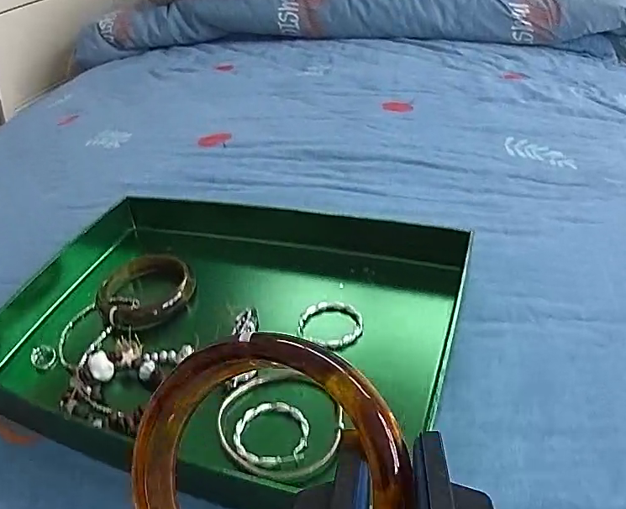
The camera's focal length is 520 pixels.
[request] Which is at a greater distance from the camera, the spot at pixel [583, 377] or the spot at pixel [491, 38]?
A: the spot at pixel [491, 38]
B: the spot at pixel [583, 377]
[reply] A
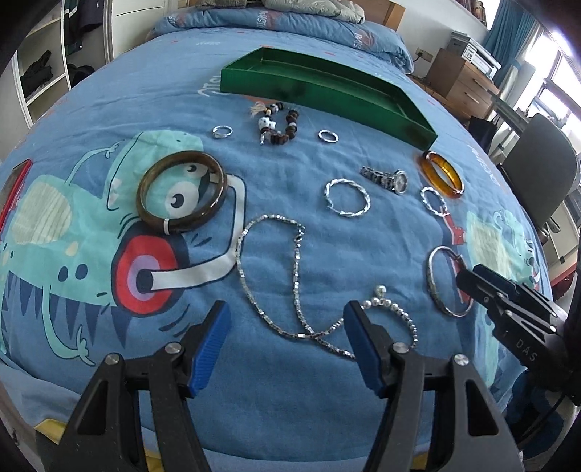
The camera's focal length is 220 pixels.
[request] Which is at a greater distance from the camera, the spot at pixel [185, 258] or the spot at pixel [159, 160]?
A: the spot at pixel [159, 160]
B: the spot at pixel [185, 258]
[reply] A
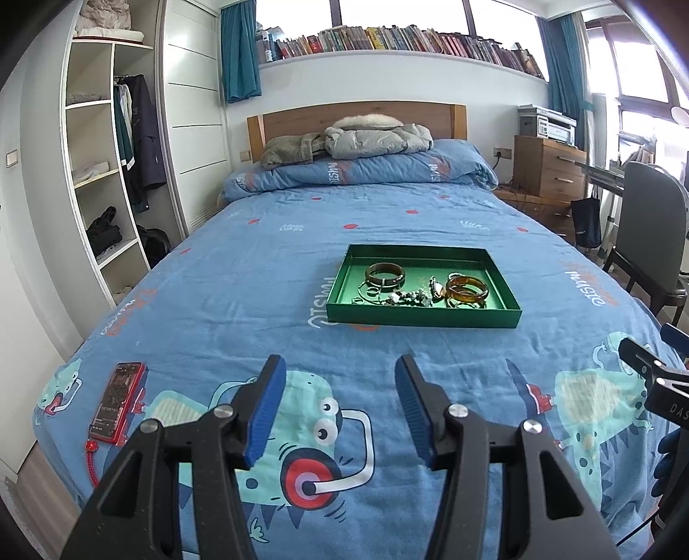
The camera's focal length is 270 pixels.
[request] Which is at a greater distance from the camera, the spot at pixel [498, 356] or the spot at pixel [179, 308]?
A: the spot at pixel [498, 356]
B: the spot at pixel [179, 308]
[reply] B
